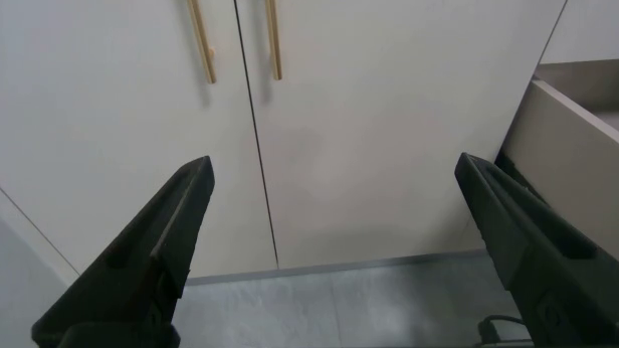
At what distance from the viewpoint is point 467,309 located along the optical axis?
0.744 meters

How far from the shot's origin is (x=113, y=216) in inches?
20.87

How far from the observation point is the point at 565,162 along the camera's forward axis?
41.1cm

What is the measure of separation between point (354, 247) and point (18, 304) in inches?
23.42

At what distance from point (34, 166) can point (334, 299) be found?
0.610 meters

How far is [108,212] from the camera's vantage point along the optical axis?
0.524 meters

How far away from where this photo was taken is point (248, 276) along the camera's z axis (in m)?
0.790

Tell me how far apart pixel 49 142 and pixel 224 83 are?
24.9cm

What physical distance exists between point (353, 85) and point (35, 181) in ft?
1.533

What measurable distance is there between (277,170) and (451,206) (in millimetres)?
345

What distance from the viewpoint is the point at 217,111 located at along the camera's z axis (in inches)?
16.56

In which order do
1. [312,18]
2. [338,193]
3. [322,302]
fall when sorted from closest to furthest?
[312,18] < [338,193] < [322,302]

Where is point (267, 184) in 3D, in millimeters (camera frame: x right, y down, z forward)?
(-66, 17, 518)

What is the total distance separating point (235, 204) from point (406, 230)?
34.1 centimetres

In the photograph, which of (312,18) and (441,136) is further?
(441,136)

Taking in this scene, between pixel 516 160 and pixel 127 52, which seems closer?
pixel 127 52

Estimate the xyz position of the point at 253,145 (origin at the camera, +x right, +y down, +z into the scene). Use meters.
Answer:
(-0.079, -0.040, 0.464)

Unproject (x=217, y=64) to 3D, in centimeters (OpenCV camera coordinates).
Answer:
(-10.6, -12.5, 38.0)

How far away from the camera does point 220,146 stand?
0.458 meters

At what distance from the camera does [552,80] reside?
48.1cm

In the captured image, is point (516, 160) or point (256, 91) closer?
point (256, 91)

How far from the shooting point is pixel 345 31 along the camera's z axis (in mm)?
373

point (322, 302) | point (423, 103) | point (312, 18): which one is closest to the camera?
point (312, 18)
